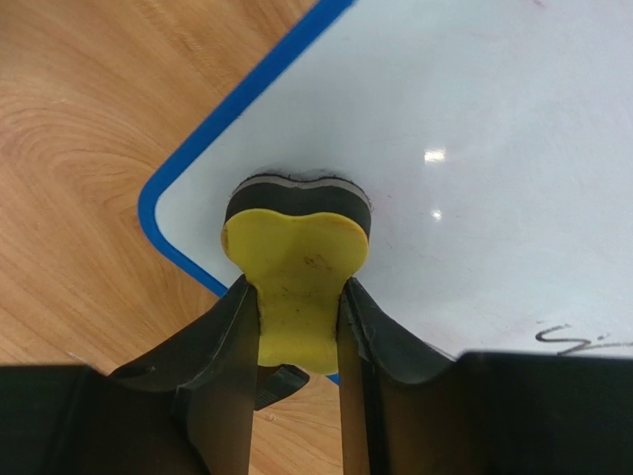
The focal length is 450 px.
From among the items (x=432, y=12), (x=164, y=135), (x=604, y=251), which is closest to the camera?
(x=432, y=12)

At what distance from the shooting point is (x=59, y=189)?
154 mm

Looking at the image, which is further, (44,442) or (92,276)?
(92,276)

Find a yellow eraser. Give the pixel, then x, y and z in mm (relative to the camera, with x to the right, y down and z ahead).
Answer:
(296, 262), at (-5, 7, 117)

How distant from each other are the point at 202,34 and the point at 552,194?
0.133 m

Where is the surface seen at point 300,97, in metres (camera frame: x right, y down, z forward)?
(-0.004, -0.037, 0.116)

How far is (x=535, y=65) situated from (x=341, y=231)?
0.063m

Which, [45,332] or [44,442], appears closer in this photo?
[44,442]

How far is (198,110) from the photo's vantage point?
0.168m

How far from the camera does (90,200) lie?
0.520 ft

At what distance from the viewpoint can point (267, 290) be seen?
122mm

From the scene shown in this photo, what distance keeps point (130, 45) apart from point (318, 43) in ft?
0.274

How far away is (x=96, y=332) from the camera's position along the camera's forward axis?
166mm

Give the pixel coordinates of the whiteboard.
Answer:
[544,135]

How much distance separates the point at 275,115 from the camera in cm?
11.9

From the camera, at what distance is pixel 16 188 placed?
149 millimetres

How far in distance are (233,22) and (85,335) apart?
132 mm

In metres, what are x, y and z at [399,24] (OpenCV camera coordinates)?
(0.020, -0.051, 0.106)

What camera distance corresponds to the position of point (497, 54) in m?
0.111
